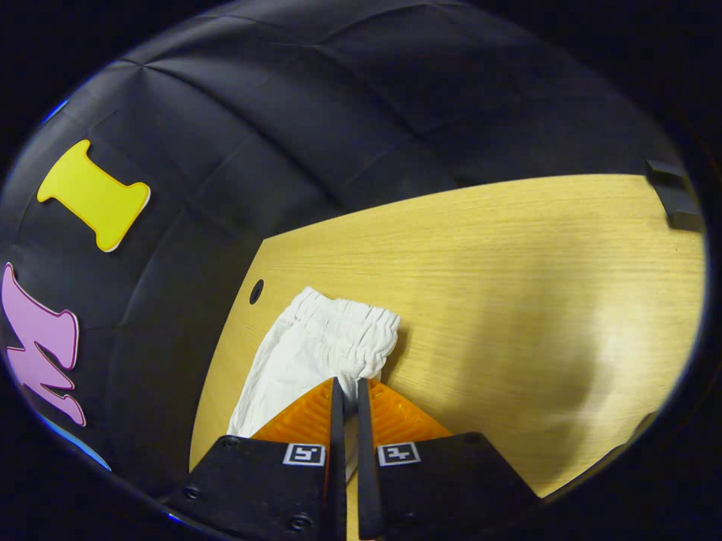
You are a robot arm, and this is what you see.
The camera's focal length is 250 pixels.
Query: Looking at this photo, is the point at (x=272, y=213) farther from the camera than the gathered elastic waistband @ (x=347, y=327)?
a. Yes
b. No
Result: a
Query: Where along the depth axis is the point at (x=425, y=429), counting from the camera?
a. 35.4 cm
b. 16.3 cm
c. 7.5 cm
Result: c
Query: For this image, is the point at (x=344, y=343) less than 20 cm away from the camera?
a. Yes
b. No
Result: a
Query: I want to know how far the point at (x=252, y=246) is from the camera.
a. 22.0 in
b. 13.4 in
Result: a
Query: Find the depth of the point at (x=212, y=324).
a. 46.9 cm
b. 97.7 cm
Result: a
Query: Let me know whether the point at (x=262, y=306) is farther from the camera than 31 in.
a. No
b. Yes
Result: a
